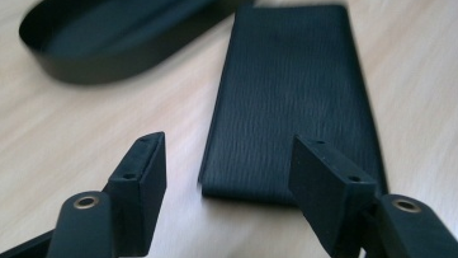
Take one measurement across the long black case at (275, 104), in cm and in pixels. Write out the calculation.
Physical size ≈ 10.0 cm
Edge pixels: (216, 106), (368, 103)
Size in pixels = √((368 - 216)² + (106 - 103)²) = 152 px
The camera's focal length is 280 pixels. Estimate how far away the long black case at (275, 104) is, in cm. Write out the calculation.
Depth = focal length · physical size / size in pixels = 280 · 10.0 / 152 = 18.4 cm
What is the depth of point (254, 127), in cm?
17.4
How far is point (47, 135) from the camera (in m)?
0.202
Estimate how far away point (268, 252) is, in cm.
13.7
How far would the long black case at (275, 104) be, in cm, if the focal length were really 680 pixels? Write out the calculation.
Depth = focal length · physical size / size in pixels = 680 · 10.0 / 152 = 44.7 cm
